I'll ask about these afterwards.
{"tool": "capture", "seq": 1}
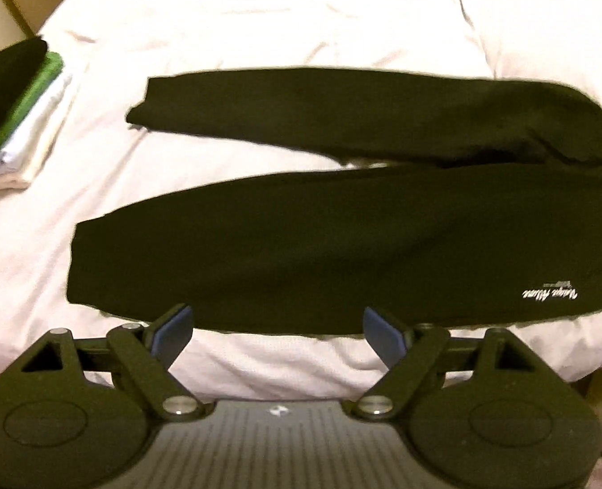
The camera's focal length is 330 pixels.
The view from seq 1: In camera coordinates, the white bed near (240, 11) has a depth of 22.2 inches.
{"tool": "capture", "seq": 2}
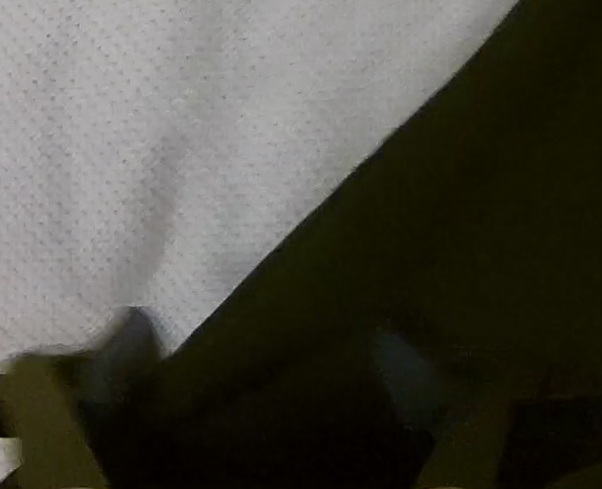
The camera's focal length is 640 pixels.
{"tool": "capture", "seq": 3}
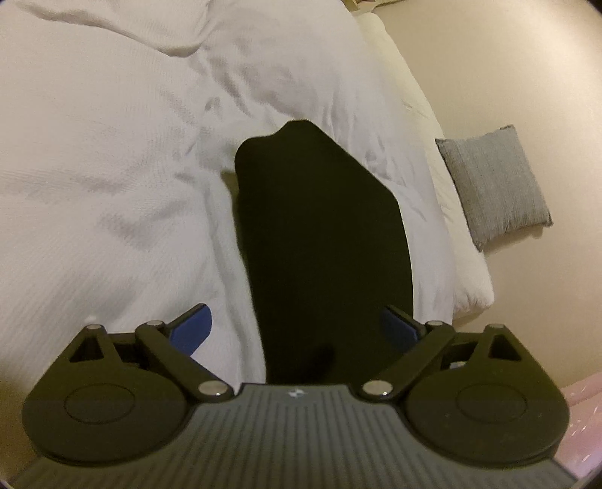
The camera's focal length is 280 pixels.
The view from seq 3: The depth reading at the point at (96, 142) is 4.6 inches.
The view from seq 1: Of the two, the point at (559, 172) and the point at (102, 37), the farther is the point at (102, 37).
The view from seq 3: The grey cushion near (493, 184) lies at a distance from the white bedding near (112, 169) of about 40.2 inches.
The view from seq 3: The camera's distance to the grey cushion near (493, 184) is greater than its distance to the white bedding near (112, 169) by 25.9 inches.
